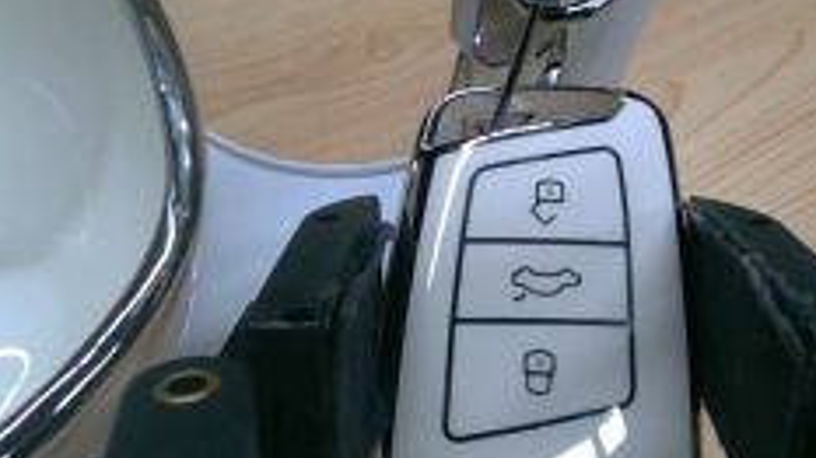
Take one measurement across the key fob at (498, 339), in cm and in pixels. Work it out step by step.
Real size: about 3.6 cm
Opposite edges: (385, 332), (685, 352)
Size in pixels = sqrt((685 - 385)^2 + (352 - 332)^2) = 301 px
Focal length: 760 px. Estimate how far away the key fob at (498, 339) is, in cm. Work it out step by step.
Depth = focal length * real size / size in pixels = 760 * 3.6 / 301 = 9.1 cm
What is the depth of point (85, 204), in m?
0.160
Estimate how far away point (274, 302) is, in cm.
7.7
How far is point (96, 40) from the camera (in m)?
0.136
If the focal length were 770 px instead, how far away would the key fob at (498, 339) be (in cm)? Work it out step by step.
Depth = focal length * real size / size in pixels = 770 * 3.6 / 301 = 9.2 cm
